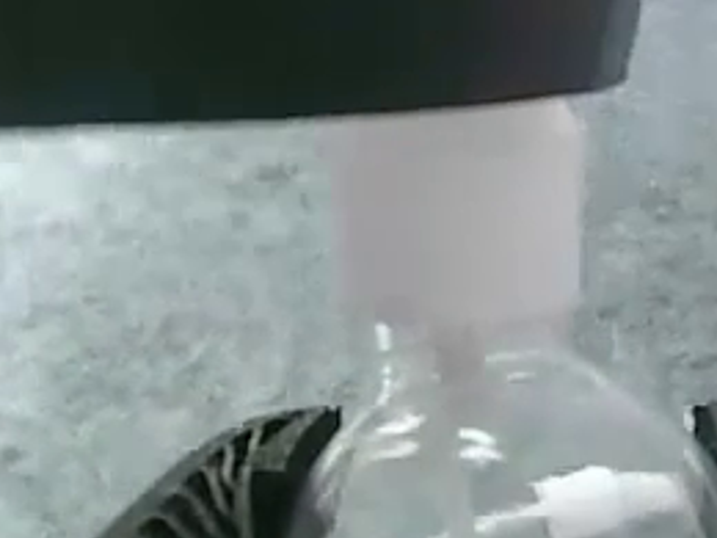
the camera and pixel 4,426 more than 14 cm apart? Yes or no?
yes
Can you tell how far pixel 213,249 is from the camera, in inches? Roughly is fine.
15 in
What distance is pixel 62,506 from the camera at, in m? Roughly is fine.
0.31 m
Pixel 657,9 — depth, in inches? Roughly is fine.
18 in
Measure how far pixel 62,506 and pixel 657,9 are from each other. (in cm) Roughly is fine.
29 cm
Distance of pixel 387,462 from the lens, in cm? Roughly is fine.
11 cm
